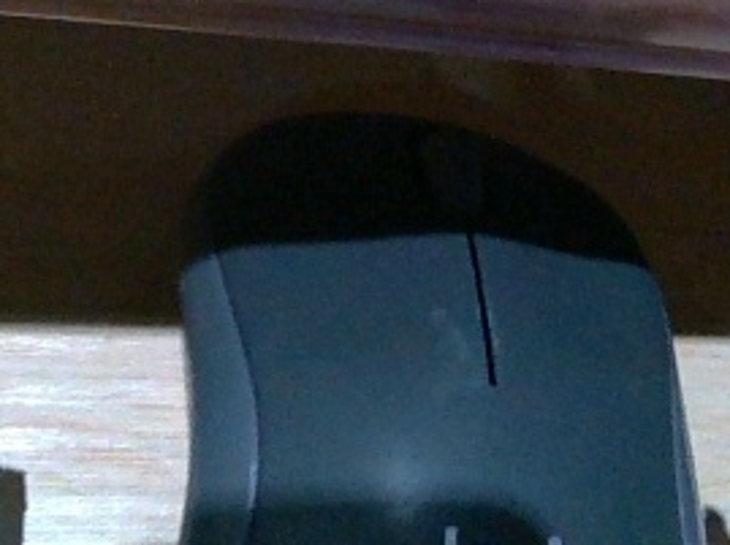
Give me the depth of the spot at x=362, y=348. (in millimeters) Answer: Around 107 mm.
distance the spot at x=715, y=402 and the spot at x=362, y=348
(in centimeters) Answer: Around 6.6 cm.
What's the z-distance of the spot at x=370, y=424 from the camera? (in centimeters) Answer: Around 10.2 cm.
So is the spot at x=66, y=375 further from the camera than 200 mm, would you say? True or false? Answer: False.
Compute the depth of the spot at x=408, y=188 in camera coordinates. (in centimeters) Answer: Around 12.2 cm.
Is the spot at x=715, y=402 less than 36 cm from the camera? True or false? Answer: True.
